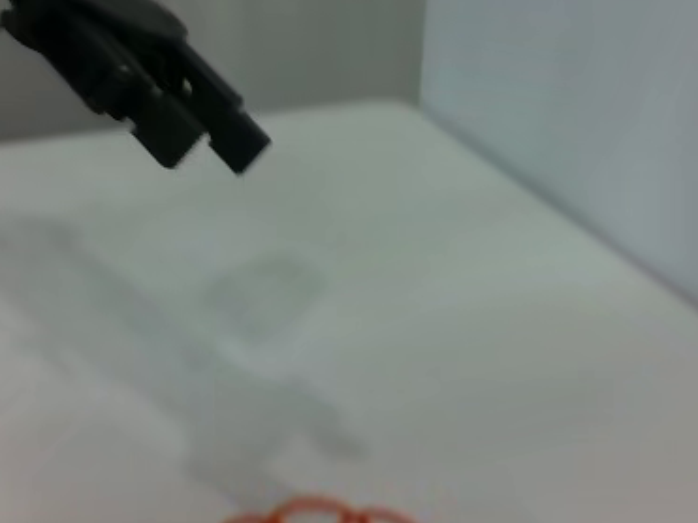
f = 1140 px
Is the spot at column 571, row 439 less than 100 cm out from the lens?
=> Yes.
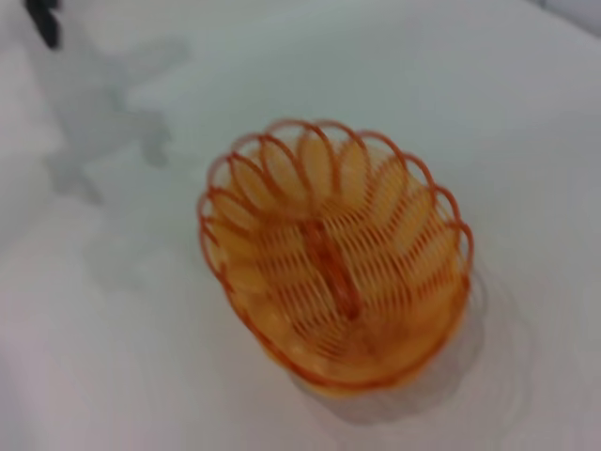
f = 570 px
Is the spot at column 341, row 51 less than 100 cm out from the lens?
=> Yes.
